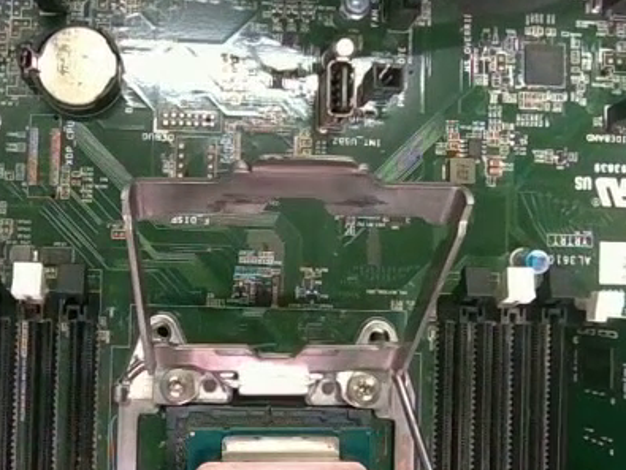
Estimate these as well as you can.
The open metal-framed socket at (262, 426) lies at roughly 6.0 in from the camera.
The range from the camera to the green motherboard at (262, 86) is 6.5 in.
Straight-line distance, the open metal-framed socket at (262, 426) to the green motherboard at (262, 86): 3.4 in.
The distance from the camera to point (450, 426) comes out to 6.5 in.
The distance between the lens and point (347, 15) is 6.7 in.
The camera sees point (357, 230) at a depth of 6.6 in.
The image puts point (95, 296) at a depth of 6.1 in.
